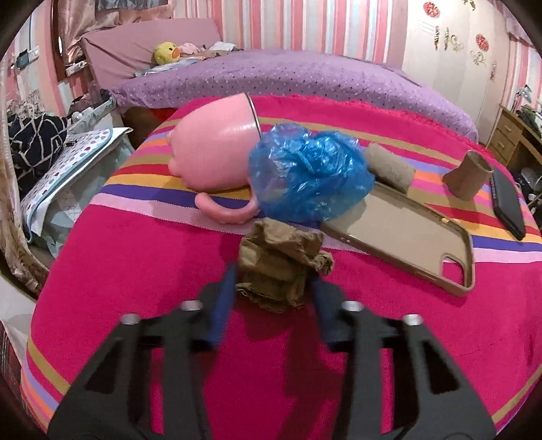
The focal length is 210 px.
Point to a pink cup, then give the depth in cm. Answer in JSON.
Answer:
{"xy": [213, 149], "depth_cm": 13.4}

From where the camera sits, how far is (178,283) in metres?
0.120

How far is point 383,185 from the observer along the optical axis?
175 mm

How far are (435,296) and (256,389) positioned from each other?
0.134 meters

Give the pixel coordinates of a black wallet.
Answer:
(508, 200)

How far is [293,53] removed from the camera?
1.362 metres

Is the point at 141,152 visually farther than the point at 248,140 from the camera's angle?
Yes

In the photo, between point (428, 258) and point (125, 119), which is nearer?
point (428, 258)

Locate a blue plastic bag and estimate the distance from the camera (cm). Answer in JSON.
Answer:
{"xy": [308, 169], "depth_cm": 11.5}

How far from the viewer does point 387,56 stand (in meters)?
1.730

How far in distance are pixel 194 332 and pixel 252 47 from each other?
9.807ft

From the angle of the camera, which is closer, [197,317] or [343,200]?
[197,317]

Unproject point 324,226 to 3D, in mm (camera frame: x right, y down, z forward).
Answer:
(39, 8, 150)

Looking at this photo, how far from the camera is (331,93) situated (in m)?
0.724

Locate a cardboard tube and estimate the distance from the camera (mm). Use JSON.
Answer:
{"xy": [390, 166], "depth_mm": 168}

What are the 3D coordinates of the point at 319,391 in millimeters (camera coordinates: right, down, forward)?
(26, 93, 79)

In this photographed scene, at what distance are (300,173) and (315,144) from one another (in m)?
0.020

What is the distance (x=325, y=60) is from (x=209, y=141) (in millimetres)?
1427

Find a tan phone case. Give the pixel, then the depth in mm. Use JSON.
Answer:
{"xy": [400, 234], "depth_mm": 146}

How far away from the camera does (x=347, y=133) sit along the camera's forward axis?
9.30 inches

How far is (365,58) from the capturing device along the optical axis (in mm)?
1857

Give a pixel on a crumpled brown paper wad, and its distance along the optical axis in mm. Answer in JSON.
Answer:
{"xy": [281, 264], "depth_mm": 109}

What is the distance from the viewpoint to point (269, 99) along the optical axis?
0.936 ft
